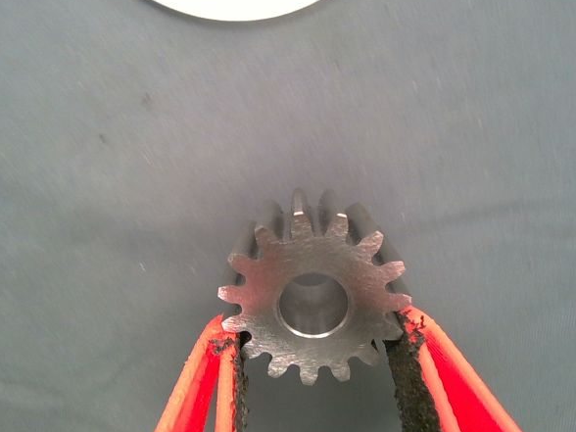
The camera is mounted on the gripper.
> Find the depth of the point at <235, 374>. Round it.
~7 cm
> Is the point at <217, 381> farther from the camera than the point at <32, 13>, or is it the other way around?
the point at <32, 13>
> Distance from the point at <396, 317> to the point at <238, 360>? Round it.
~4 cm
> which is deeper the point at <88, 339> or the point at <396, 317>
the point at <88, 339>
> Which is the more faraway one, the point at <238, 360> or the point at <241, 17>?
the point at <241, 17>
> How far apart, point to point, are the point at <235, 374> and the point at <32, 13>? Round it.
~15 cm
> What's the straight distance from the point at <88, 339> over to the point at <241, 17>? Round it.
~15 cm
